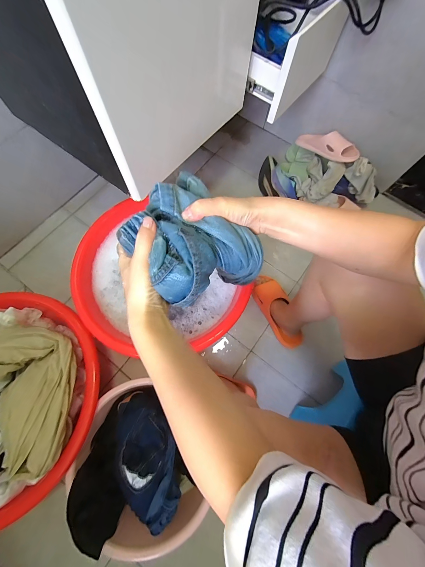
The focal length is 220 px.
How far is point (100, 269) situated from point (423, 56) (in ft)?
3.629

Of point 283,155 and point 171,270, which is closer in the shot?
point 171,270

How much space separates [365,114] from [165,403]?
1.050 meters

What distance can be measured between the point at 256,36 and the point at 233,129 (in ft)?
1.520

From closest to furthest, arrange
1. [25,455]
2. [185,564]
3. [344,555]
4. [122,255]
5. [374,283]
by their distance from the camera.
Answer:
[344,555], [122,255], [374,283], [25,455], [185,564]

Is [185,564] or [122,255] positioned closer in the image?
[122,255]

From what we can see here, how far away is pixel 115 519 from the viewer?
489 mm

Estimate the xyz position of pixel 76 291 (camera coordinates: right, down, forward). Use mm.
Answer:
(-366, 22, 600)

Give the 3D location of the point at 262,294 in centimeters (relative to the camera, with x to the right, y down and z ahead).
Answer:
(16.6, 3.6, 74.7)

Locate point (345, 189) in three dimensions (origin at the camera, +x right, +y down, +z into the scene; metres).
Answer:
(0.508, -0.359, 0.853)

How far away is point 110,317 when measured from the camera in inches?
25.57

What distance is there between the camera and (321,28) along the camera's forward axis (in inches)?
22.45

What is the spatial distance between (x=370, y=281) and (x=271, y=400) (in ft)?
1.604

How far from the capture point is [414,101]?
0.687 m

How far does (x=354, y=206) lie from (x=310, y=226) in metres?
0.724

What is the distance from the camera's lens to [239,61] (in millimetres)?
603

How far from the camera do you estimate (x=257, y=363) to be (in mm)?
715

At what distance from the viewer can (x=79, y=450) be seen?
534mm

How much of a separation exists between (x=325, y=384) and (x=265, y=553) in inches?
24.23

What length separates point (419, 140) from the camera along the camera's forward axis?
2.448ft

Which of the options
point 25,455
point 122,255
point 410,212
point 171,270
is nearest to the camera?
point 171,270

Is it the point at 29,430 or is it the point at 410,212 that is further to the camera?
the point at 410,212

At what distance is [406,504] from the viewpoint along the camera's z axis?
191 millimetres
